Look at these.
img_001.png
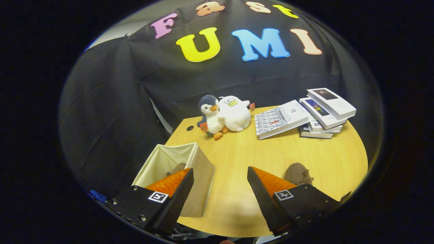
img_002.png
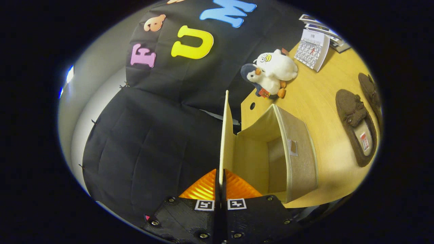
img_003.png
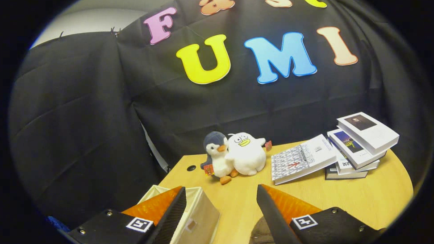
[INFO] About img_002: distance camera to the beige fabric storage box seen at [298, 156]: 7 inches.
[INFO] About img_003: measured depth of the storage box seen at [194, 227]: 10 inches.
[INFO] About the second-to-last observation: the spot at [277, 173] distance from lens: 13 inches.
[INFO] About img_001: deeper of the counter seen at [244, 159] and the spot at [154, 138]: The spot at [154, 138].
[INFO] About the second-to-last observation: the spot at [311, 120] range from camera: 11 inches.
